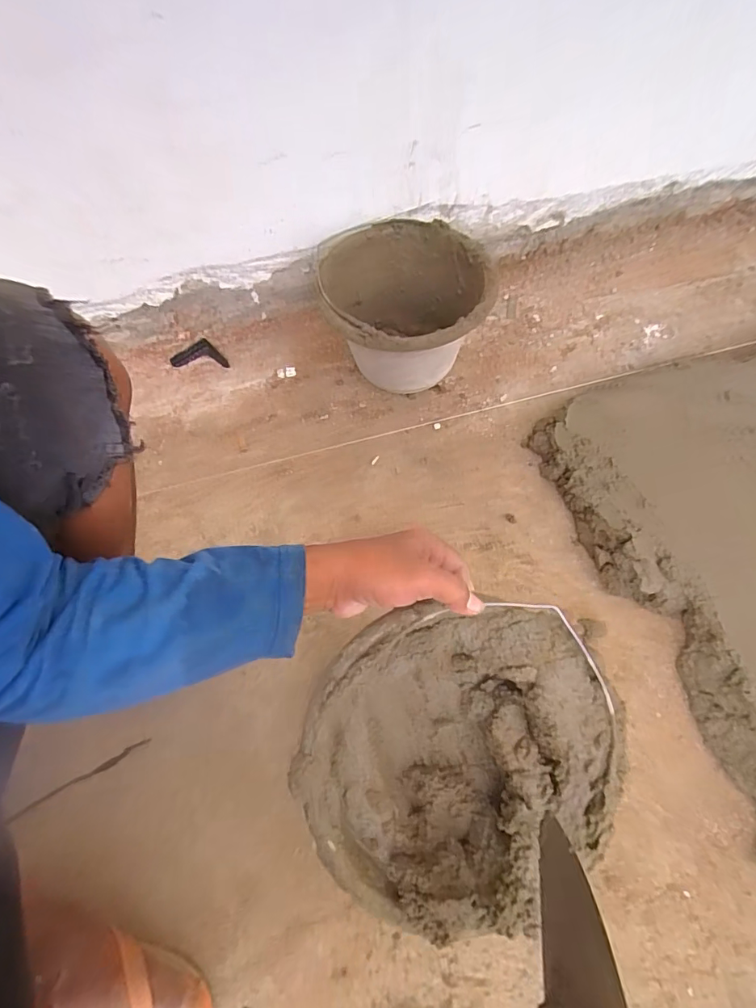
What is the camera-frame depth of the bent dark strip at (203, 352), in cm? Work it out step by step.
Opposite edges: (169, 361), (229, 361)
Actual span across the line of sight: about 10.7 cm
Span in the image = 229 - 169 = 60 px
Focal length: about 470 px
Depth = focal length * actual span / span in the image = 470 * 10.7 / 60 = 83.8 cm
